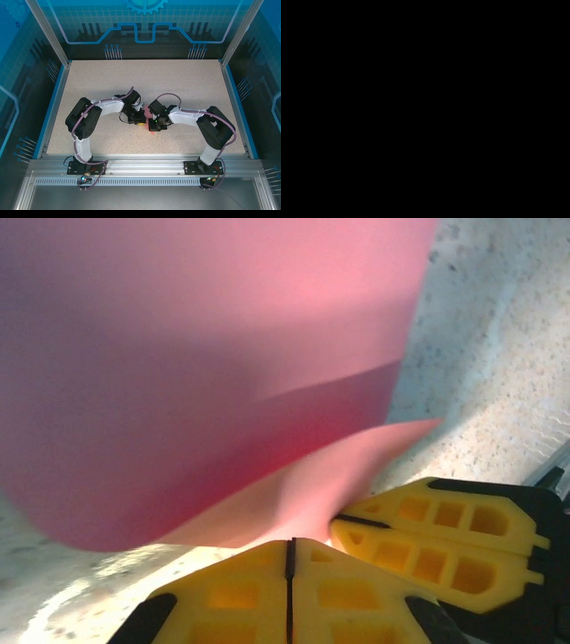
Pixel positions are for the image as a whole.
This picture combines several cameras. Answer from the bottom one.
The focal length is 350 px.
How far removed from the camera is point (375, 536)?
116 millimetres

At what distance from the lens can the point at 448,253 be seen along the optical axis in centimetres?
10.1

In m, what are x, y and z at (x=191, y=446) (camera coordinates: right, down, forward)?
(-0.021, 0.004, 0.078)

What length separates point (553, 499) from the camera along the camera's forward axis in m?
0.104

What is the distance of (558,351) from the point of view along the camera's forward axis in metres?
0.210

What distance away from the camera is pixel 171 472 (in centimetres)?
7.8

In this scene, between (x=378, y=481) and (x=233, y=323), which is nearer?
(x=233, y=323)

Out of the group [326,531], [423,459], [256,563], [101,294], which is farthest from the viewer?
[423,459]

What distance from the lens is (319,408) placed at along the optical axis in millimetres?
98

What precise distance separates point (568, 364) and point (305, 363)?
0.800 ft

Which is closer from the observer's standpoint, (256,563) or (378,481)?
(256,563)

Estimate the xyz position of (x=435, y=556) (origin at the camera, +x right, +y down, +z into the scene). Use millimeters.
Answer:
(45, 38, 104)

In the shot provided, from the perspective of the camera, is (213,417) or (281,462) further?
(281,462)

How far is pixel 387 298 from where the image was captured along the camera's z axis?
0.094m

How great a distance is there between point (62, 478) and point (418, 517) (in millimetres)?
109

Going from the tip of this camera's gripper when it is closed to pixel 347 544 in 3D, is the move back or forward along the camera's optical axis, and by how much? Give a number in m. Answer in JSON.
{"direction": "forward", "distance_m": 0.029}

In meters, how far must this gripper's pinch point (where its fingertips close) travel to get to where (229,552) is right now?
0.022

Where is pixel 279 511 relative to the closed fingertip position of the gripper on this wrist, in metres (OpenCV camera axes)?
(-0.003, -0.009, 0.016)

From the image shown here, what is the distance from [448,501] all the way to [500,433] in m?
0.130

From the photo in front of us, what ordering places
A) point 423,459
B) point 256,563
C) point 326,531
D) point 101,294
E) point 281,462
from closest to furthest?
point 101,294 < point 256,563 < point 281,462 < point 326,531 < point 423,459

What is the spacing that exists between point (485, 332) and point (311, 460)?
0.093 metres

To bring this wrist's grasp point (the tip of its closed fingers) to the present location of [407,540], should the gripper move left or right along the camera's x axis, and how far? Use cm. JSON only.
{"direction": "right", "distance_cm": 3.8}

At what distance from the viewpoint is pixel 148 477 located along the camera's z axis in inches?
2.95

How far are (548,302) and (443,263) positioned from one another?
0.100 meters

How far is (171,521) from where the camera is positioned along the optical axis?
85 mm

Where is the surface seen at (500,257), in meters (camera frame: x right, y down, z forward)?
(0.075, -0.060, 0.119)

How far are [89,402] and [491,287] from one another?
13.6cm
